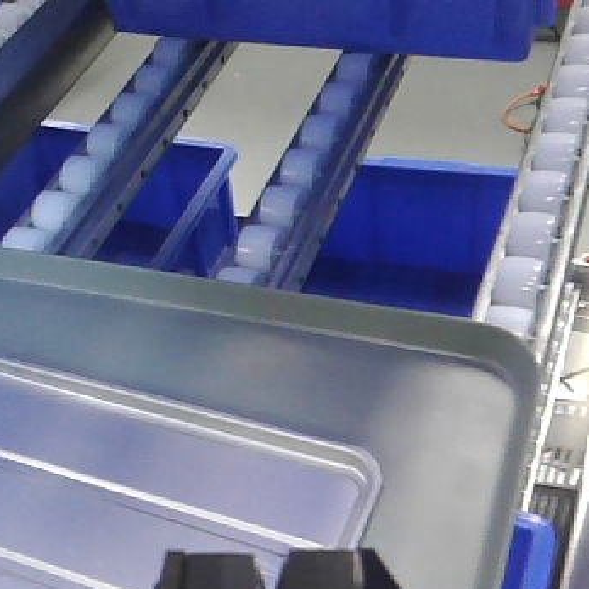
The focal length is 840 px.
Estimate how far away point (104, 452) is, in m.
0.377
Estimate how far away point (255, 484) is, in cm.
35.2
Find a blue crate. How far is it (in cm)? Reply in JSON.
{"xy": [482, 29], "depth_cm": 52.5}
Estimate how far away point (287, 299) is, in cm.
40.7
